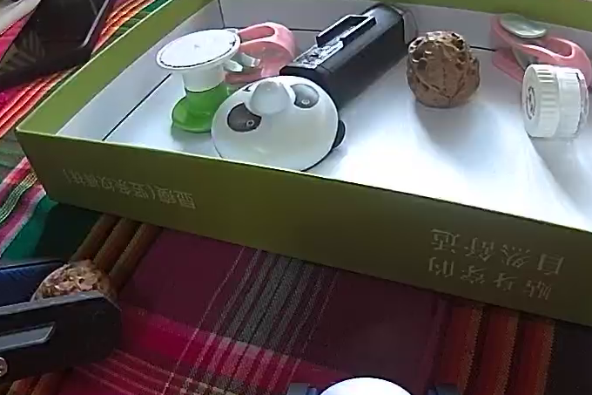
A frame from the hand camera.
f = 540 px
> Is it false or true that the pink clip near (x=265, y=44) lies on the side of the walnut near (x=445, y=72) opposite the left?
false
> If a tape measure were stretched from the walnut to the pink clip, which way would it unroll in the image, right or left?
left
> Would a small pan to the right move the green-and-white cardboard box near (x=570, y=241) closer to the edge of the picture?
no
